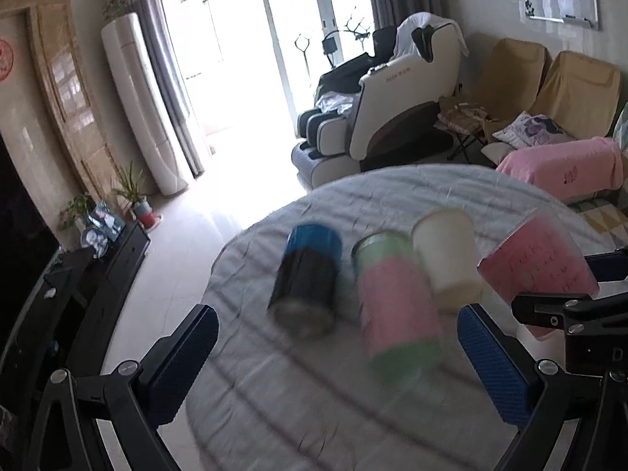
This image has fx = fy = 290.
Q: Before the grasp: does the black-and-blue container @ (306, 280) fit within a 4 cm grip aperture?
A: Nope
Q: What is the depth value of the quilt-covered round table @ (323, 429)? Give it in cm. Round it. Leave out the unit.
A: 19
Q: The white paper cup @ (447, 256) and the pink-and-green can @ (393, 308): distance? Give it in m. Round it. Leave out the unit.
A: 0.08
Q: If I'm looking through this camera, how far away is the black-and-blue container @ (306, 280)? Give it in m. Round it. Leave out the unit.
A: 0.26
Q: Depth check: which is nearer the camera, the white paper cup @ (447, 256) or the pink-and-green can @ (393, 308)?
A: pink-and-green can
